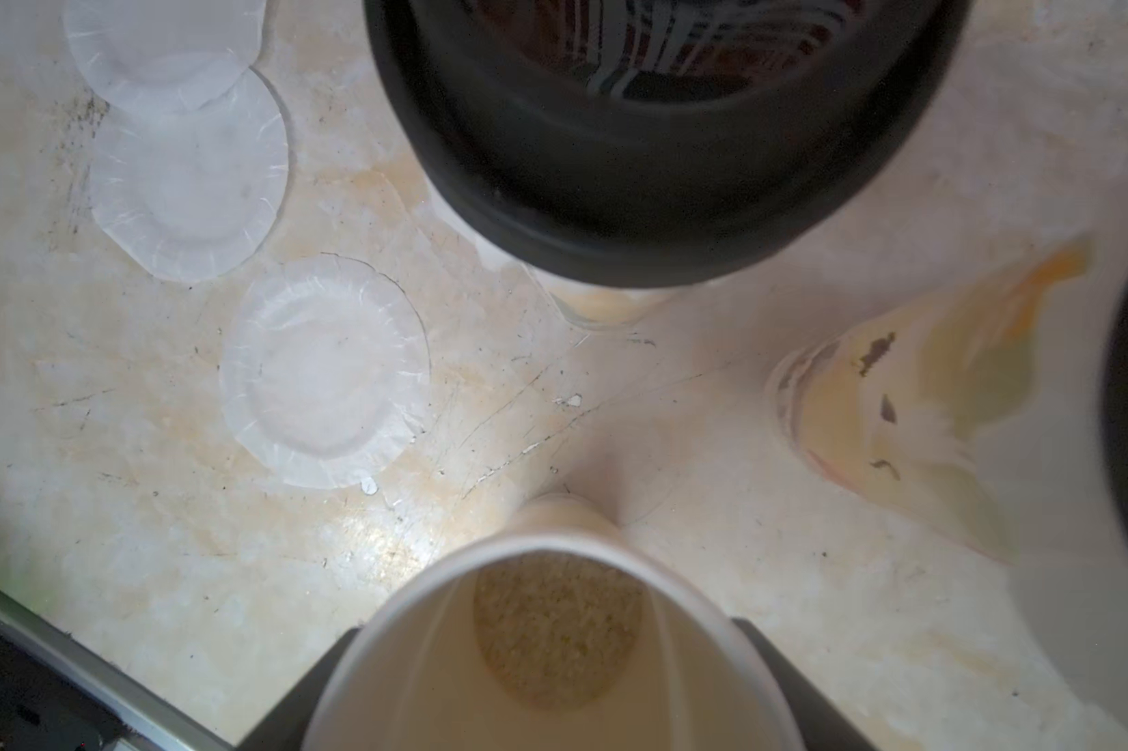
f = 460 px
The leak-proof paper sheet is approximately 4.7 in in width.
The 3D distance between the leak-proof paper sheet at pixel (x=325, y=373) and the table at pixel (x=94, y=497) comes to 5.9 in.
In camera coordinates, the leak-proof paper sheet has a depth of 9.8 in.
